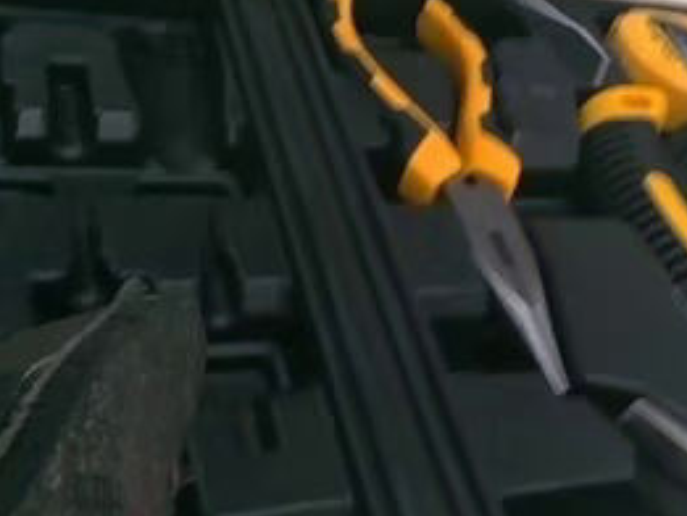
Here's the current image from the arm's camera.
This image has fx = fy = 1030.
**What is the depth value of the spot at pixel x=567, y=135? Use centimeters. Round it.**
31

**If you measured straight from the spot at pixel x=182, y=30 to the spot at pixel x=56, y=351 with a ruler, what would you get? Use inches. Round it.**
10

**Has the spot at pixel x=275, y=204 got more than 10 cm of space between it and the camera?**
Yes.

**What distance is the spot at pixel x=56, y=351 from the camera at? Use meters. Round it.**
0.08

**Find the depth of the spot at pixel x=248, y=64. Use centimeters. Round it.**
29

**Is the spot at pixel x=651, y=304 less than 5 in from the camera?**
No.

